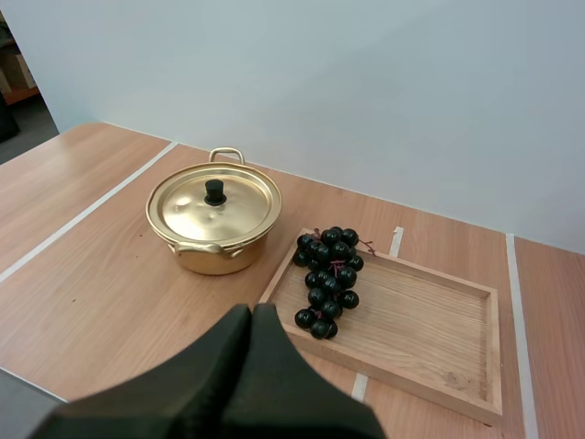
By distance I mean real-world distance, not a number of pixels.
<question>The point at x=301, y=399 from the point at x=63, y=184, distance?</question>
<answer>65.9 cm.</answer>
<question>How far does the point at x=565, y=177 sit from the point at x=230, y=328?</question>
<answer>54.6 cm.</answer>
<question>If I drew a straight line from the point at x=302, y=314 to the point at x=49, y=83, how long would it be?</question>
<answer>72.5 cm.</answer>
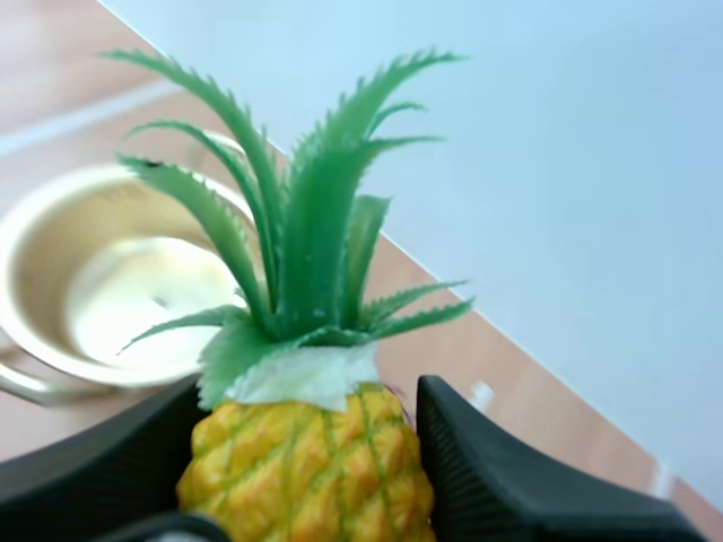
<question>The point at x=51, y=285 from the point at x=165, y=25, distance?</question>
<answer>33.8 cm.</answer>
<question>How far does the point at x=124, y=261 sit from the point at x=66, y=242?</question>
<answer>4.5 cm.</answer>
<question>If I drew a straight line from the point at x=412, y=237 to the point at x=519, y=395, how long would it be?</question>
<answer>17.1 cm.</answer>
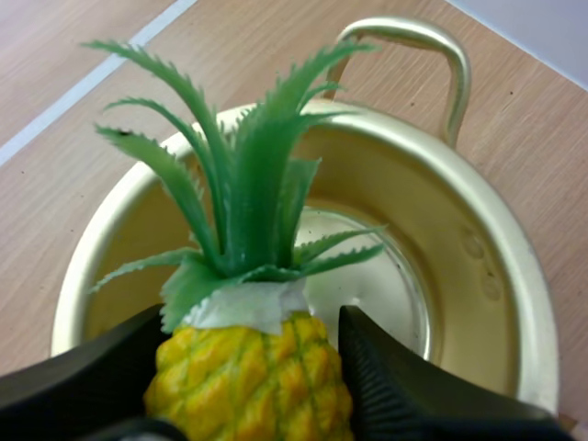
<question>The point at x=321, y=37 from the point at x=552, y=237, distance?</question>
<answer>17.9 cm.</answer>
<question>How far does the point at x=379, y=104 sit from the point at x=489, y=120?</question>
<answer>6.2 cm.</answer>
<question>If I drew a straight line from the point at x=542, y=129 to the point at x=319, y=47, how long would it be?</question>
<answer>14.0 cm.</answer>
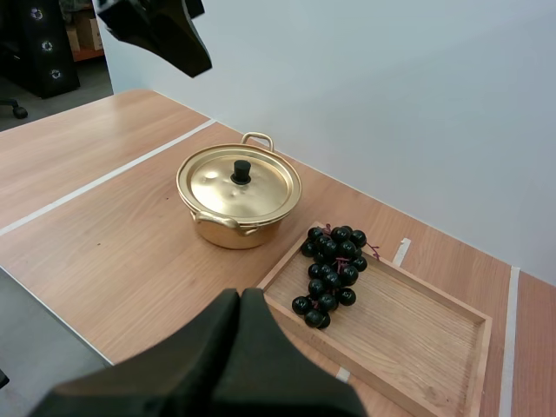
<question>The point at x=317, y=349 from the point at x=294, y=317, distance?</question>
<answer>4.4 cm.</answer>
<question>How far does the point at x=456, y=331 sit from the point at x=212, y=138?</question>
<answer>52.2 cm.</answer>
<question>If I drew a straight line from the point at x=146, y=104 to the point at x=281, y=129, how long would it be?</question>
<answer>31.1 cm.</answer>
